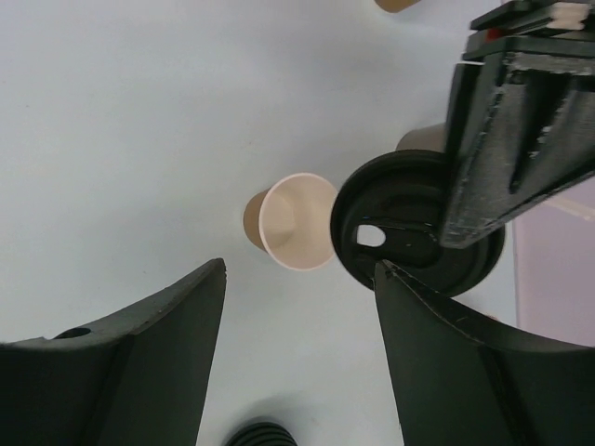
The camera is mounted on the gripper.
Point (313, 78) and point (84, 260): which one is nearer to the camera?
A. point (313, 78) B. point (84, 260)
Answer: B
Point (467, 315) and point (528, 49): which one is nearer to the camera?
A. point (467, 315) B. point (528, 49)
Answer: A
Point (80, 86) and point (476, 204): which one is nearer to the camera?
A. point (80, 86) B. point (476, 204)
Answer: B
